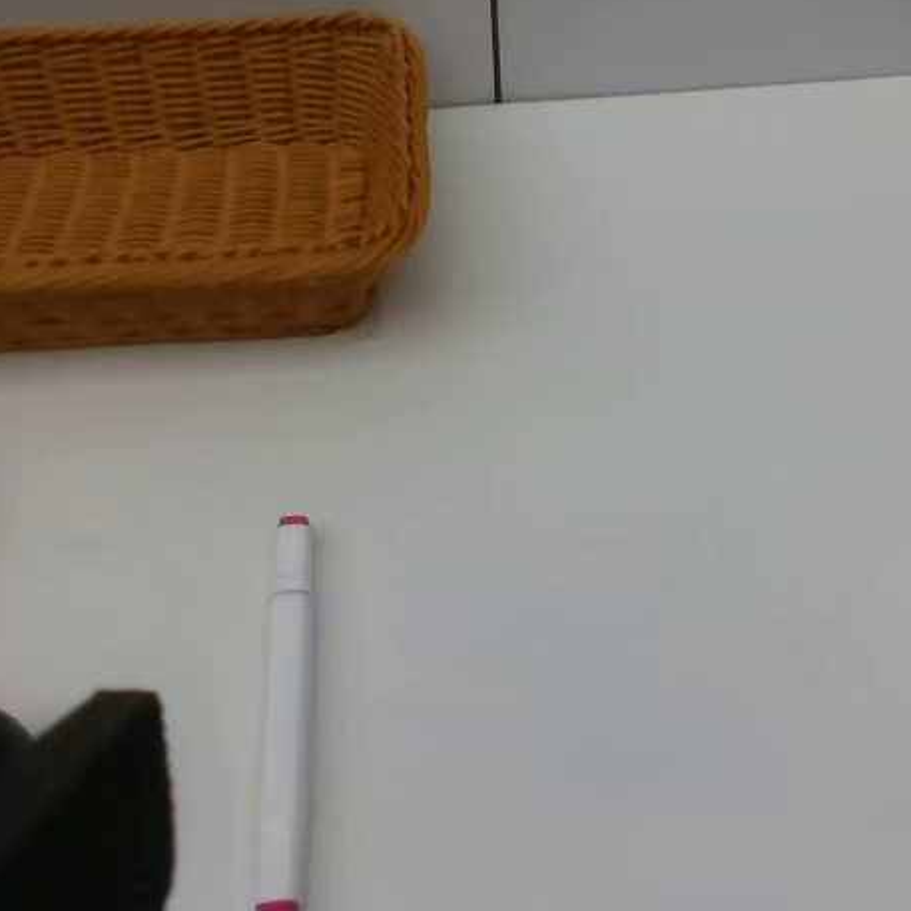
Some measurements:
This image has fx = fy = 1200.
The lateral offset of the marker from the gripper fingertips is 3.3 inches left.
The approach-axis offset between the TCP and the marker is 9.5 inches.
